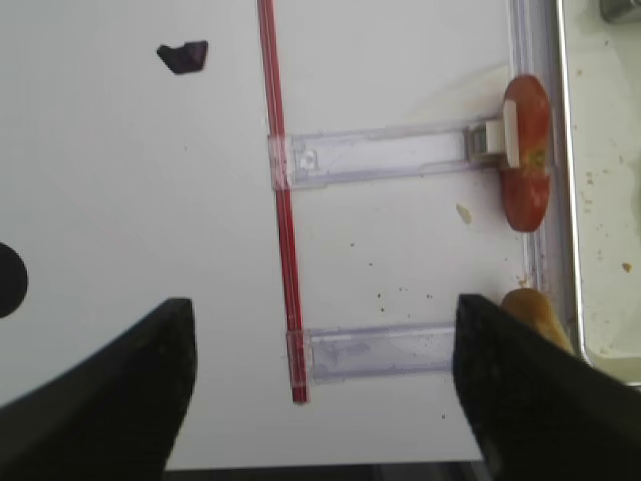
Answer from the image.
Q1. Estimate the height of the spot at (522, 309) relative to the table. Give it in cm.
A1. 6.0

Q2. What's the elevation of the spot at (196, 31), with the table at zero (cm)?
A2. 0.0

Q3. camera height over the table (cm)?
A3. 34.1

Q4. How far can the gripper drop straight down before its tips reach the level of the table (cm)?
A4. 22.2

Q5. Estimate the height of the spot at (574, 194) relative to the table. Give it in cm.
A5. 1.7

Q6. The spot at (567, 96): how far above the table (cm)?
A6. 1.8

